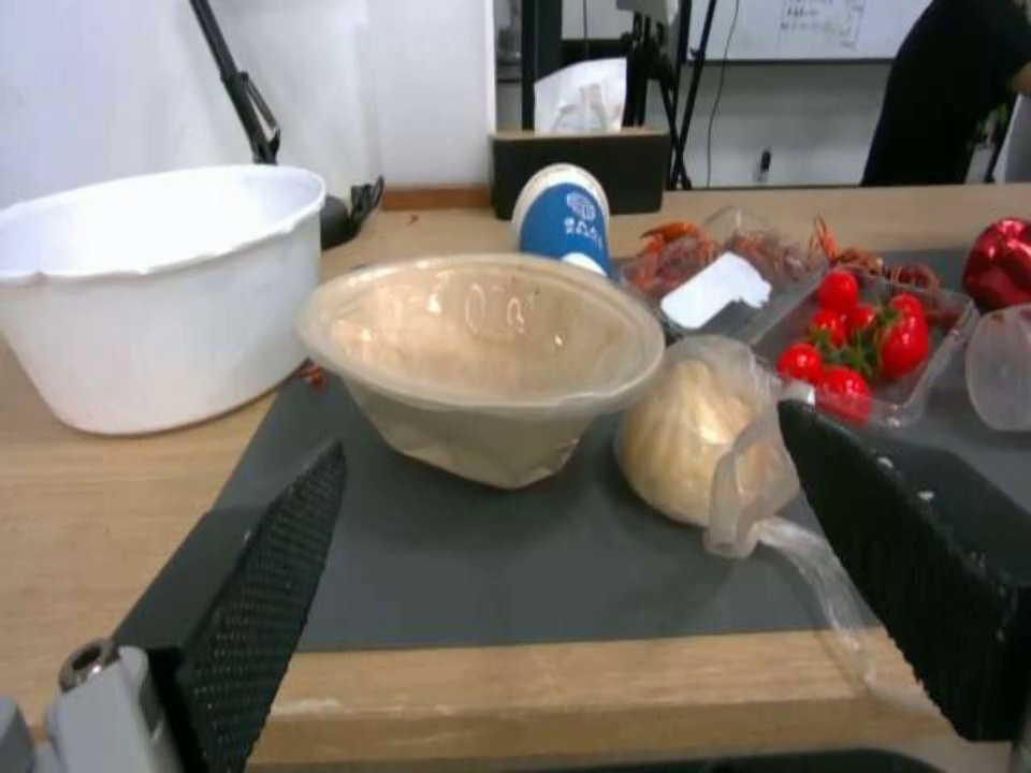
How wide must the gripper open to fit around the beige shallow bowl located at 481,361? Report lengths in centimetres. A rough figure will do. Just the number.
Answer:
13
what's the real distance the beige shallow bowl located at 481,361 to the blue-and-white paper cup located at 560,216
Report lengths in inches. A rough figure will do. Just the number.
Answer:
5
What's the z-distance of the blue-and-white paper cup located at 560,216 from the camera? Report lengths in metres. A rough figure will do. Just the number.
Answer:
0.41
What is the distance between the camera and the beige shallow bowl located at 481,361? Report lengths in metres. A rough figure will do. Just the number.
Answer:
0.33
